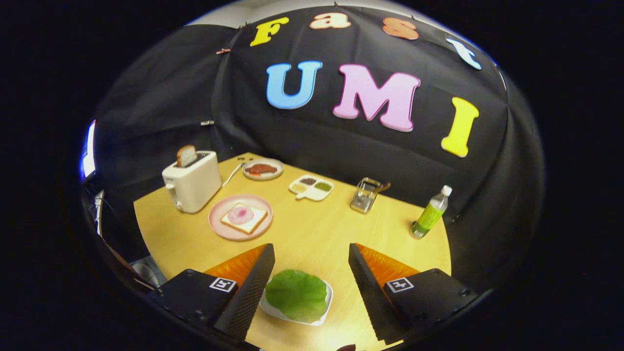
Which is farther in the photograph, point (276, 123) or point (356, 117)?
point (276, 123)

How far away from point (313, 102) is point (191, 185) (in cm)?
63.7

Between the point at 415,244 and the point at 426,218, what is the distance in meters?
0.11

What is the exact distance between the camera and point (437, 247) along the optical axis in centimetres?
37.1

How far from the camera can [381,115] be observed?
567 mm

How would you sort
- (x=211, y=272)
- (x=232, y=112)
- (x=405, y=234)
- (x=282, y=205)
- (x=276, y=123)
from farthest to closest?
(x=232, y=112) → (x=276, y=123) → (x=282, y=205) → (x=405, y=234) → (x=211, y=272)

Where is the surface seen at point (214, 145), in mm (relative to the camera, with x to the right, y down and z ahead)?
(-786, -320, 1016)

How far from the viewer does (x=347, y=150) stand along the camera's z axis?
0.71 metres

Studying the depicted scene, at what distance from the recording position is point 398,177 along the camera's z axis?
2.173 ft

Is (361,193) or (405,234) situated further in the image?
(361,193)

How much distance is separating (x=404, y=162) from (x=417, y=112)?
0.832ft

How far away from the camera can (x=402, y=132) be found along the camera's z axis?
563mm

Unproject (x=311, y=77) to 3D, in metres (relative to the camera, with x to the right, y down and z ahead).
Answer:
(-0.026, -0.561, 0.594)

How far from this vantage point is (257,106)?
79.6cm

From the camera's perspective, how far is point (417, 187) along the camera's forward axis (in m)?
0.64

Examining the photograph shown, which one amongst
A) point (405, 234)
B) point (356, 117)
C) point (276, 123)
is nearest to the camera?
point (405, 234)

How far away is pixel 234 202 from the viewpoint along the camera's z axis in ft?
1.63

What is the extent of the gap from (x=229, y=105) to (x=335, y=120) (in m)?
0.78

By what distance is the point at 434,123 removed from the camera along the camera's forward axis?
18.83 inches

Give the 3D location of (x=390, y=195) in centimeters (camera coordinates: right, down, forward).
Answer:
(36.1, 7.7, 72.1)

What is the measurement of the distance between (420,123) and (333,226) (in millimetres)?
569

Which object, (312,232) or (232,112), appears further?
(232,112)

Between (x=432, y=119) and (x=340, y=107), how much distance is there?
1.333 ft
